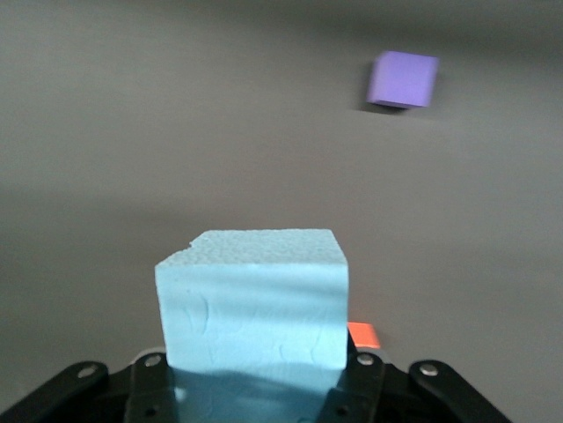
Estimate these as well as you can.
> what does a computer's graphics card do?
it handles drawing the images and video that show up on your screen.
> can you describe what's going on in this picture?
a light blue foam-looking block sits between the black jaws of a gripper, up close to the camera. a purple block rests on a plain grey surface further off, and a bit of something orange peeks out from behind the blue one.
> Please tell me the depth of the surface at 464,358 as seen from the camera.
approximately 58.8 cm
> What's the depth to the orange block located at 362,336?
approximately 54.5 cm
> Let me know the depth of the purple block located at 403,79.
approximately 43.4 cm
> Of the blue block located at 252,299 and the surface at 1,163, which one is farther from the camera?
the surface at 1,163
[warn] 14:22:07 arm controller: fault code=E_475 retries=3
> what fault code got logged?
E_475
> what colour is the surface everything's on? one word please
grey
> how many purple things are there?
just one
